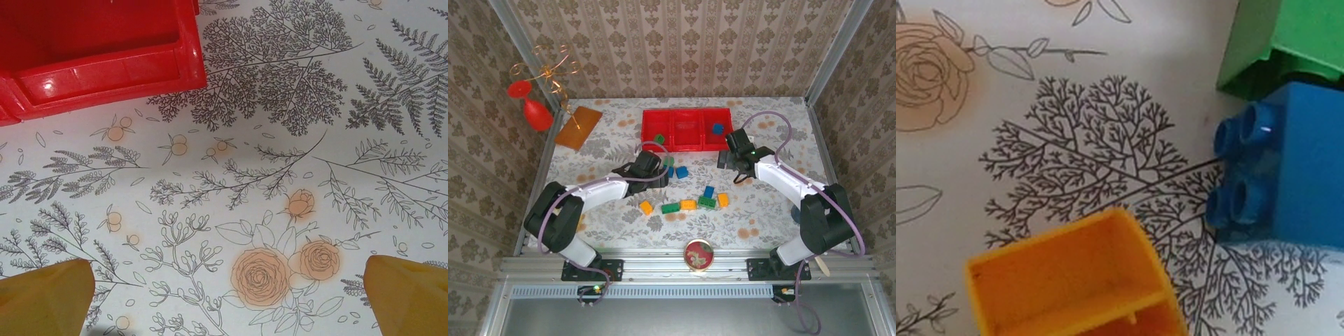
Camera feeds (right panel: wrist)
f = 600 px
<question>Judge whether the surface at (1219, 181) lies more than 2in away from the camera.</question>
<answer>Yes.</answer>
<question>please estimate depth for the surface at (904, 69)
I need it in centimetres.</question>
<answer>13.6</answer>
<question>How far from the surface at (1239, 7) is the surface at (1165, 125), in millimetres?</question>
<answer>37</answer>
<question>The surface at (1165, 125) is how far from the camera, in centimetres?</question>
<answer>14.6</answer>
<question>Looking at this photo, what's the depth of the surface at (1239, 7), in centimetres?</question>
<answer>15.4</answer>
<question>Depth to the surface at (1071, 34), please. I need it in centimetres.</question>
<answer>14.5</answer>
